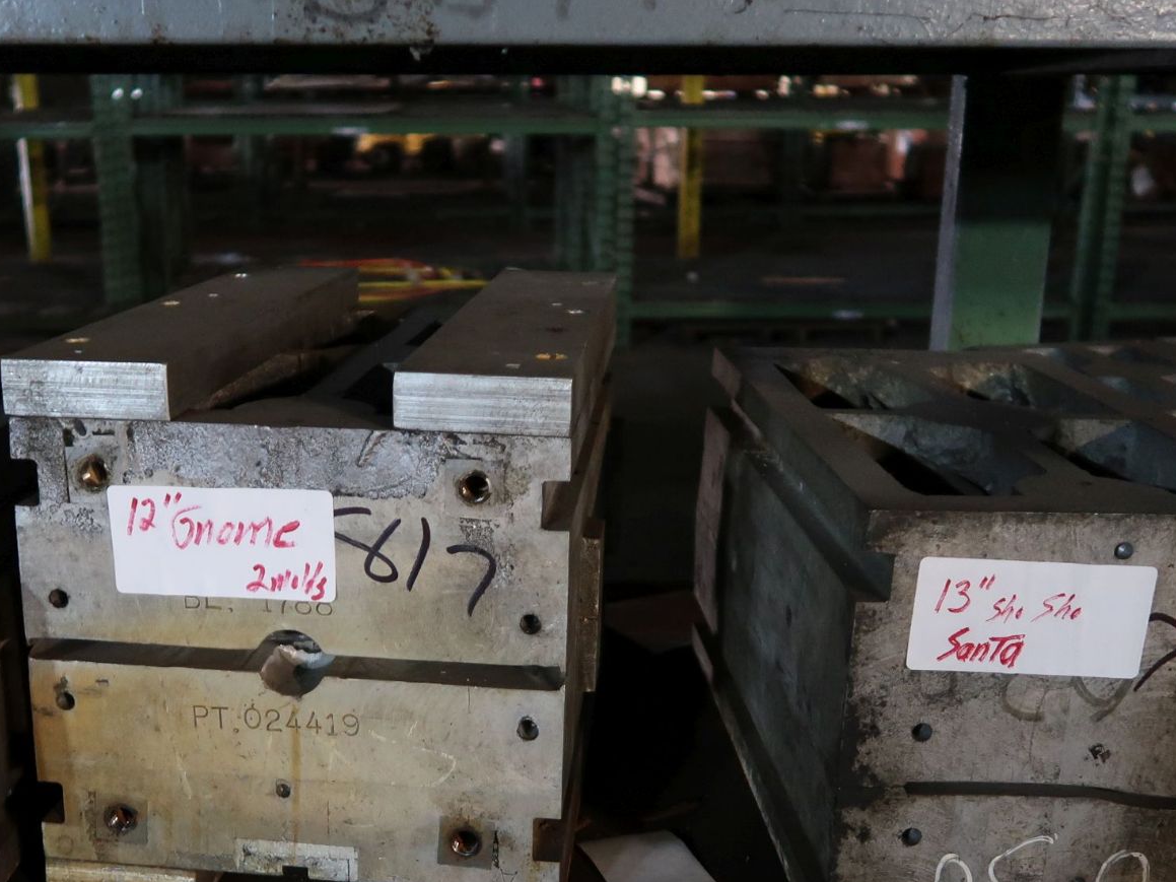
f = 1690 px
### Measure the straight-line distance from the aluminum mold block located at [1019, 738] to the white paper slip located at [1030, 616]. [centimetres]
6.6cm

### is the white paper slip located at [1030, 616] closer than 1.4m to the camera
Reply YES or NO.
YES

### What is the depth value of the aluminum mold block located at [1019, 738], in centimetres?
88.5cm

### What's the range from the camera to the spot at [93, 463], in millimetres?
896mm

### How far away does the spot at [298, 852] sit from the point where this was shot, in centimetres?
94.3cm

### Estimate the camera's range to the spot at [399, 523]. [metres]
0.884m

